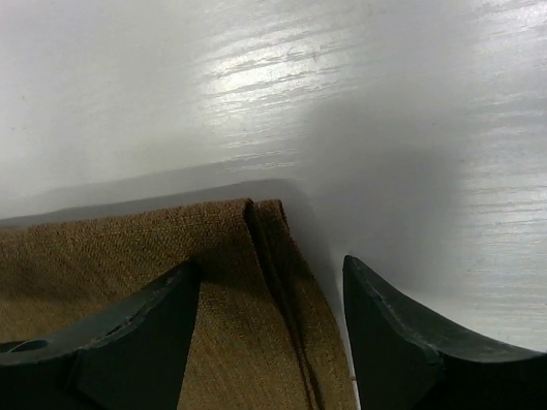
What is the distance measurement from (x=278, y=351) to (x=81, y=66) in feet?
0.431

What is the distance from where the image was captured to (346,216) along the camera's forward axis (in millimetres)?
141

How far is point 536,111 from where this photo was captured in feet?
0.364

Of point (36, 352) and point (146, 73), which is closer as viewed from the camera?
point (36, 352)

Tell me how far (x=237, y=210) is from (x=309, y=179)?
2.7 centimetres

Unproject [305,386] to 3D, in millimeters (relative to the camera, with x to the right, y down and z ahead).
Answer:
(13, 76, 167)

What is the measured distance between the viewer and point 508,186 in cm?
12.0

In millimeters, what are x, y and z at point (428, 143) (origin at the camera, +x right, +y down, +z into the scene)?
(47, -19, 123)

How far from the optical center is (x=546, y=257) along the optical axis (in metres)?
0.124

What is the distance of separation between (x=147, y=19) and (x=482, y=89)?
4.24 inches

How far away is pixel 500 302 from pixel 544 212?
0.034 meters

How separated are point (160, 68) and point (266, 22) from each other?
0.136ft

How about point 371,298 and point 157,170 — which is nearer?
point 371,298

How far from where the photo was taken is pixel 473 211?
12.6 centimetres

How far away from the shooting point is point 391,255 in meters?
0.141

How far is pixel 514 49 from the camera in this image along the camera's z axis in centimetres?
10.8

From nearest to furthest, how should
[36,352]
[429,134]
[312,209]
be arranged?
[36,352] < [429,134] < [312,209]

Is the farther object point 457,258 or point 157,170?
point 157,170

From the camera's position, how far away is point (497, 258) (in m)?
0.129

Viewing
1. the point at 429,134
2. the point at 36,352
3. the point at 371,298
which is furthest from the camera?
the point at 429,134

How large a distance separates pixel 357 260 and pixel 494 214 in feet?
0.149

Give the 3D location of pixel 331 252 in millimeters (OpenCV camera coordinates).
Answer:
(21, 17, 148)

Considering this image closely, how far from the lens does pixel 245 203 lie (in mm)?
133
